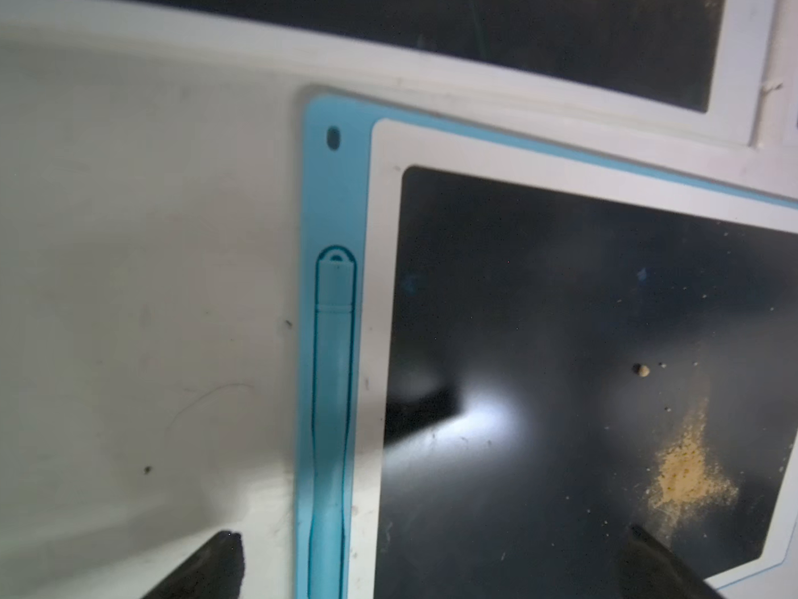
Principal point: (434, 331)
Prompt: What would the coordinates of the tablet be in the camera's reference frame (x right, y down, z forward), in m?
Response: (0.051, -0.002, 0.135)

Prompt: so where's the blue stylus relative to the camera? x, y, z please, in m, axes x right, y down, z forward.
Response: (-0.025, -0.015, 0.101)

